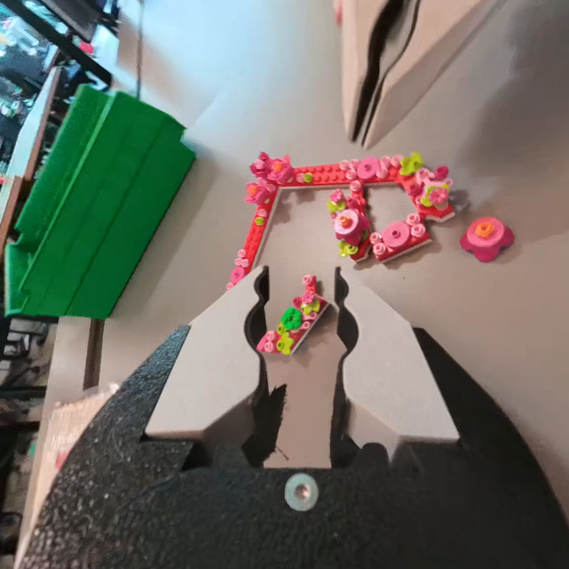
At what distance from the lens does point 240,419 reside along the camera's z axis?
0.222 feet

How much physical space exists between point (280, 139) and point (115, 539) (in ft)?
1.003

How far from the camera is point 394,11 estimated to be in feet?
0.374

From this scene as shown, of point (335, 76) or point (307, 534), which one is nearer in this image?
point (307, 534)

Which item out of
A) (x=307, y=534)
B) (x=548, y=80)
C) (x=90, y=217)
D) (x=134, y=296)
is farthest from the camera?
(x=134, y=296)

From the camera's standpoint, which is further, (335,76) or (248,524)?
(335,76)

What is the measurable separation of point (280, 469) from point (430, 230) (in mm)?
164

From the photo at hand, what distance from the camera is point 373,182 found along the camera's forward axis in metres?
0.202

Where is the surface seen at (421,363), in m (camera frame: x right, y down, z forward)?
(0.040, 0.023, 0.078)

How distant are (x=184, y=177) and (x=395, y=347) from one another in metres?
0.387

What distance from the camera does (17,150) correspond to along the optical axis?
2286mm

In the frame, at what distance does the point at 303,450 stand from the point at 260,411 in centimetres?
4.5

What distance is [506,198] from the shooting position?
14.9 centimetres

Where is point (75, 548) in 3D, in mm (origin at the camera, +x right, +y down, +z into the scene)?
(-34, 43, 46)

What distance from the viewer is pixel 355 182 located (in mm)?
201

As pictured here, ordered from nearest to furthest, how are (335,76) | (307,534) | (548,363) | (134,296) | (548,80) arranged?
(307,534), (548,363), (548,80), (335,76), (134,296)

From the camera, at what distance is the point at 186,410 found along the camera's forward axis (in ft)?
0.221

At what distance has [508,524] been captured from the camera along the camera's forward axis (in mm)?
45

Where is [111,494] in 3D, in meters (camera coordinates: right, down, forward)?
(-0.032, 0.039, 0.053)

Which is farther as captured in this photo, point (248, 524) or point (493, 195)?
point (493, 195)

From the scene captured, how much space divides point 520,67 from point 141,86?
86.3 centimetres

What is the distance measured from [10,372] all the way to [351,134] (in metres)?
4.406

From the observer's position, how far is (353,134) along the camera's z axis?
0.441 feet
